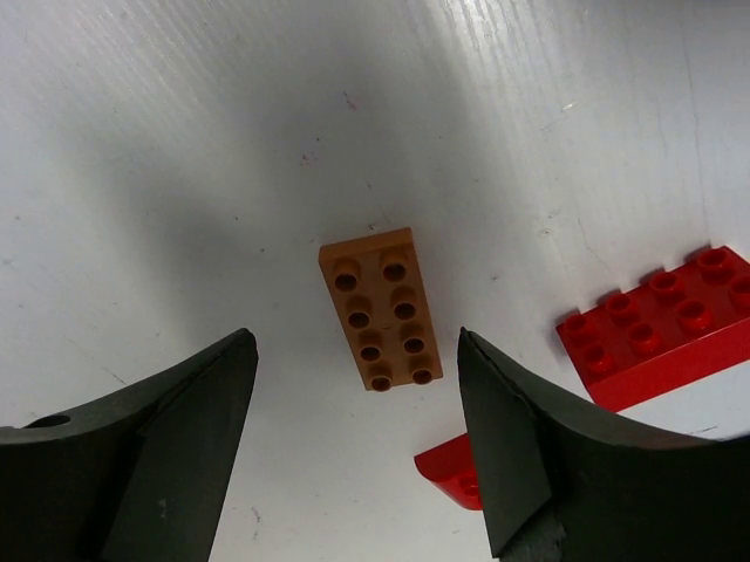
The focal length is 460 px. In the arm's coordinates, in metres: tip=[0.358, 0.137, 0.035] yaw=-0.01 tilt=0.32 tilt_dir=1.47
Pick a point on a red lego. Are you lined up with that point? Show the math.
Red lego: pixel (675, 330)
Where the gripper would land: (356, 319)
Offset right in the picture: about 0.103 m
Offset up in the picture: about 0.005 m, after correcting for the viewing angle (in raw pixels, the point is below the landing spot)
Picture right, in the arm's axes = (cos(yaw), sin(yaw)) = (cos(-0.01), sin(-0.01)) = (1.000, -0.010)
Picture up, in the arm's axes = (-sin(yaw), cos(yaw)) = (0.010, 1.000)
Move = offset right * picture right + offset up * picture up = 0.103 * (1.000, -0.010) + 0.005 * (0.010, 1.000) = (0.103, 0.004) m
Goal = tip + move = (0.358, 0.137) + (0.103, 0.004) = (0.461, 0.141) m
Distance to move = sqrt(0.103^2 + 0.004^2) = 0.103 m
Lined up (within 0.02 m)? 0.103 >= 0.02, so no
